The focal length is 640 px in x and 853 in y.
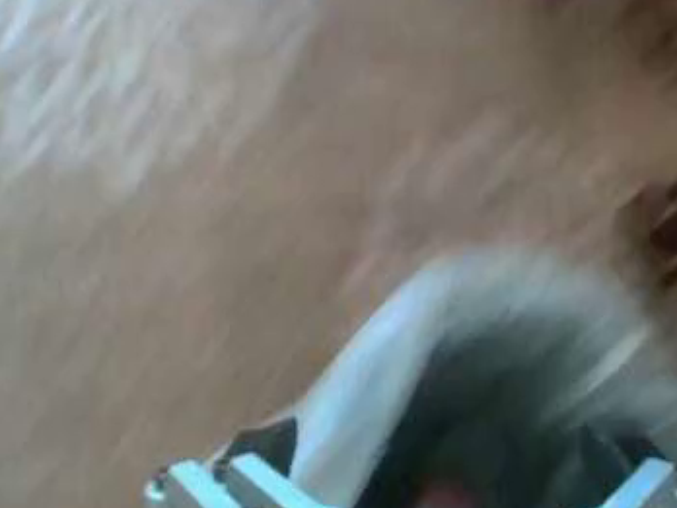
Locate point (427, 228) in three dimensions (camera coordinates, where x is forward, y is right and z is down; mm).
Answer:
(697, 100, -23)

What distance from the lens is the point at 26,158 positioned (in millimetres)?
692

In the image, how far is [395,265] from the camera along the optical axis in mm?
677

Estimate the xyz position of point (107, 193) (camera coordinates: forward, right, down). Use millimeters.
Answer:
(687, -238, -49)

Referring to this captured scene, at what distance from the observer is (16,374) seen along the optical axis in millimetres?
622

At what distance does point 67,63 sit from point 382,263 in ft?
1.28

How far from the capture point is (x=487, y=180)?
2.478 feet

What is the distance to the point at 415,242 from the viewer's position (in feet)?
2.26

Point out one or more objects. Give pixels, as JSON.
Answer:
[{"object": "trash bin", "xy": [362, 380]}]

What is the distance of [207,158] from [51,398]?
224 mm

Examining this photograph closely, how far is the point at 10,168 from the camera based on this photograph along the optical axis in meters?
0.69

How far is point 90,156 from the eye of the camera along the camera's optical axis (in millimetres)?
699

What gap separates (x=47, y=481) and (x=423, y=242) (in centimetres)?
39.8

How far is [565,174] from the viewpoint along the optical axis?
774 mm
